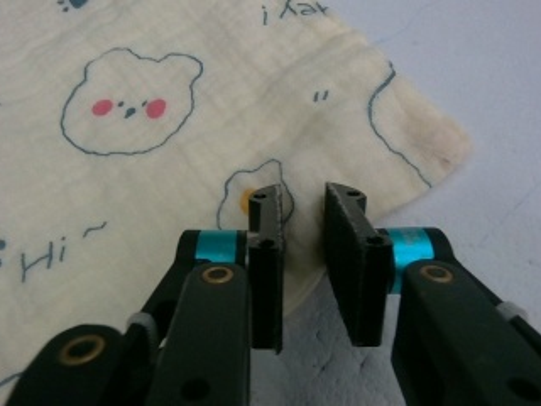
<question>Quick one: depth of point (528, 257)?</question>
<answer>Around 10.4 cm.</answer>
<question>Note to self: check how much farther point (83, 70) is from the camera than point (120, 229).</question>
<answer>Around 2.9 cm.</answer>
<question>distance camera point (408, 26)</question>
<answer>Around 14.1 cm.</answer>
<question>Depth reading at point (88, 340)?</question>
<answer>Around 5.7 cm.</answer>
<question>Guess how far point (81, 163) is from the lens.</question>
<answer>Around 13.1 cm.</answer>
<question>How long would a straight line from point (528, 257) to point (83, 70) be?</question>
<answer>Around 17.1 cm.</answer>
